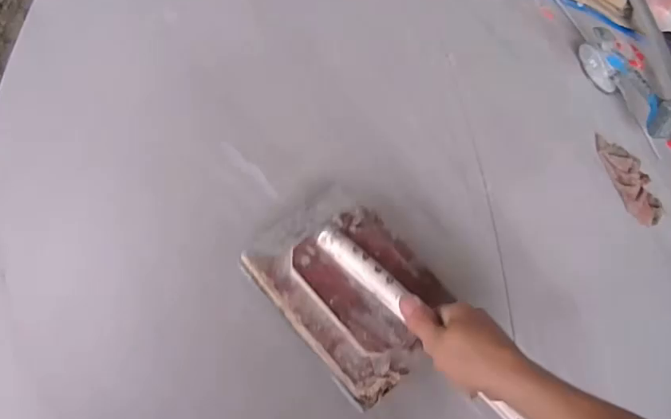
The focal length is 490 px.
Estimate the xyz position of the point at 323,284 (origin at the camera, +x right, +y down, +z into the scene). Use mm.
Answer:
(-12, 78, 506)

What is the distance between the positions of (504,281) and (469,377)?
0.331 meters

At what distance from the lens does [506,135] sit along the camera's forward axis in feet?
2.733

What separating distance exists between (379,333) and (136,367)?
0.265 m

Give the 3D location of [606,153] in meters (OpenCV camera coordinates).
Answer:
(0.560, -0.131, 0.899)

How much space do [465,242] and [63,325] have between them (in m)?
0.543

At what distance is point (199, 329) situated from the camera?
1.693 ft

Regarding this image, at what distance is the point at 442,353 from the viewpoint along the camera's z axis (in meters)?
0.408

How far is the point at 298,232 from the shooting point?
551mm

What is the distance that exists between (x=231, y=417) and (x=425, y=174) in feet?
1.460

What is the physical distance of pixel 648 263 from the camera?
0.807 m

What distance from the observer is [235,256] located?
0.560m

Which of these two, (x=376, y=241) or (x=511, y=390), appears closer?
(x=511, y=390)

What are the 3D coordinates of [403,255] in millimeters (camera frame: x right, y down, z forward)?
(77, 50, 543)

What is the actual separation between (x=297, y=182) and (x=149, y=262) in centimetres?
22.4

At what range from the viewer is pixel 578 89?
99.6 centimetres

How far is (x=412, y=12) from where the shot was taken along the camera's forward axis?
0.916 metres

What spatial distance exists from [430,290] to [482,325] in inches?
4.34

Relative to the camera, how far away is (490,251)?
2.298 feet
